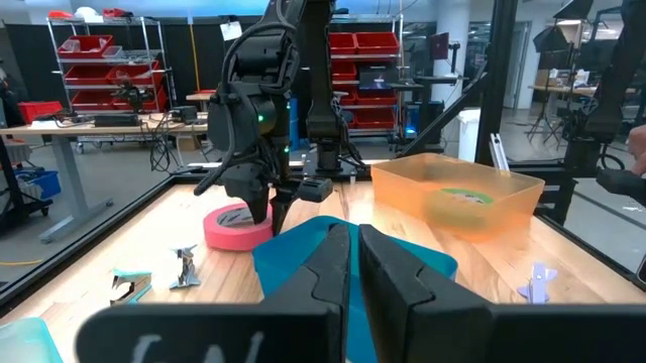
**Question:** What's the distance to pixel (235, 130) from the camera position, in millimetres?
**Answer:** Maybe 366 mm.

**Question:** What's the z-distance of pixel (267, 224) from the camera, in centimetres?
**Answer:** 49.4 cm.

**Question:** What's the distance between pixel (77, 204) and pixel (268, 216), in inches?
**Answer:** roughly 105.5 in

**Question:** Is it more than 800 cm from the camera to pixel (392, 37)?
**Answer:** No

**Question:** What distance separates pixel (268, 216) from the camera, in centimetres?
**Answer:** It's about 51.4 cm away.

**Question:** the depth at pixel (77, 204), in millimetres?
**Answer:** I'd estimate 2481 mm.

